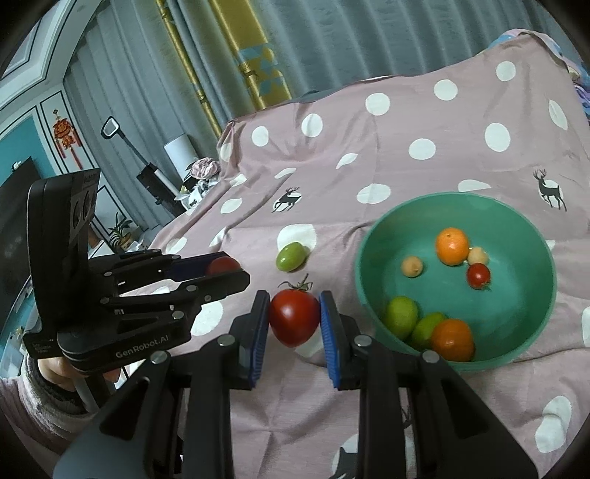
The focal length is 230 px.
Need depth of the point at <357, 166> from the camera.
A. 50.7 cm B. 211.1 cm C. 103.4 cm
A.
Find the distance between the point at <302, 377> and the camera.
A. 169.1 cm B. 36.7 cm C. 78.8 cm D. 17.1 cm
D.
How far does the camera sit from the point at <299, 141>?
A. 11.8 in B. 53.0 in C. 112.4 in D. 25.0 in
D.
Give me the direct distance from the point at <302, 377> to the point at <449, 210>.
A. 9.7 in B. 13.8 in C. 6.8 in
A.
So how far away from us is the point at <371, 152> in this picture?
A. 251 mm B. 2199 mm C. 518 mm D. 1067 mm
C.
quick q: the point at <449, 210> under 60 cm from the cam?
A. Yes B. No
A.
